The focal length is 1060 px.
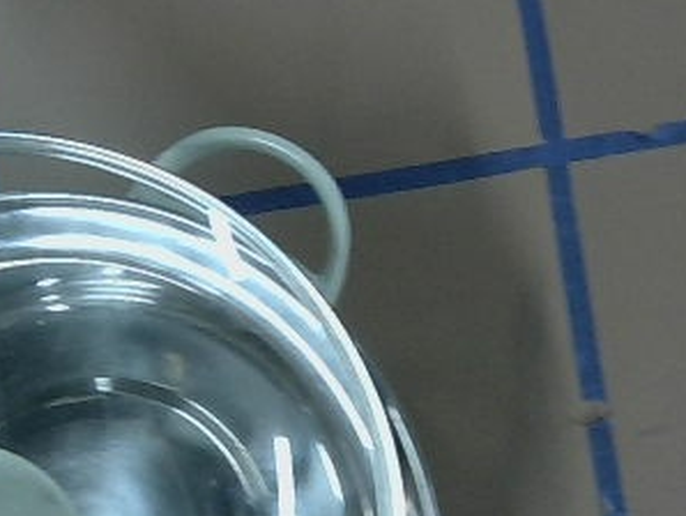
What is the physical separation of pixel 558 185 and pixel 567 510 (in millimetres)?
132

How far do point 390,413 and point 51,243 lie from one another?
4.65 inches

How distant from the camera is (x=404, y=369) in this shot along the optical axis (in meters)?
0.438

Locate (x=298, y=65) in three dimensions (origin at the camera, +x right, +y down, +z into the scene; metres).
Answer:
(-0.019, -0.082, 0.455)

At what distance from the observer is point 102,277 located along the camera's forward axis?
1.114ft

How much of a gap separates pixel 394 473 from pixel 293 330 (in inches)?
2.03

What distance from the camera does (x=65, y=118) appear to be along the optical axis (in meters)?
0.451

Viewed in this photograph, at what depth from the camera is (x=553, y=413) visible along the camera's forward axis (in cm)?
43.6

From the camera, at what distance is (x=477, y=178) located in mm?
449

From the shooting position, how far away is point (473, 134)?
0.452 m

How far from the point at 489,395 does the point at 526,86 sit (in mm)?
129

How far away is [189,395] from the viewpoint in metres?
0.379

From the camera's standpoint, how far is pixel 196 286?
325 mm

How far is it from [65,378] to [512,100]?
0.216 meters

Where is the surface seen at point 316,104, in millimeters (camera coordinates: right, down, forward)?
(-11, -65, 453)

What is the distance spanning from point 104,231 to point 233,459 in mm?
105

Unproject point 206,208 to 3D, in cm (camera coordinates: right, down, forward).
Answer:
(-4.0, -1.4, 30.8)

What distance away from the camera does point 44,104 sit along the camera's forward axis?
452mm
